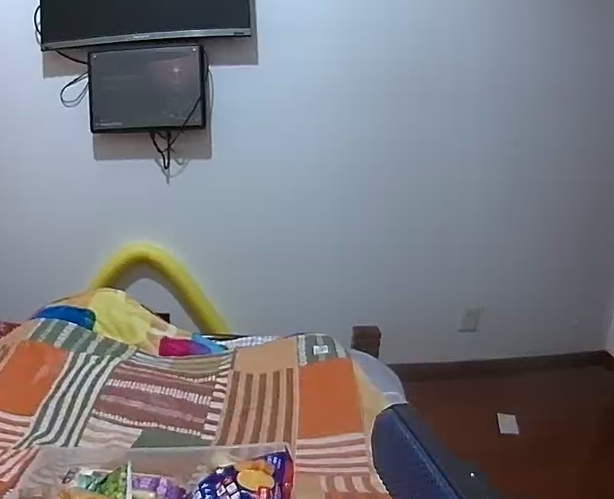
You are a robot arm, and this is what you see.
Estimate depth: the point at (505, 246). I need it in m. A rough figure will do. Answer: 1.92
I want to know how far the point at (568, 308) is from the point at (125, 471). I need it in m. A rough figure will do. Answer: 2.14
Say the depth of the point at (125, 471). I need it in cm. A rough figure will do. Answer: 38
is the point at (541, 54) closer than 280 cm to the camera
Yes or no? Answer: yes
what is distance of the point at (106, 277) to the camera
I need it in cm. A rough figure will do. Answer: 168
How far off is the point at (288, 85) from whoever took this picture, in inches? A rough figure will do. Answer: 65
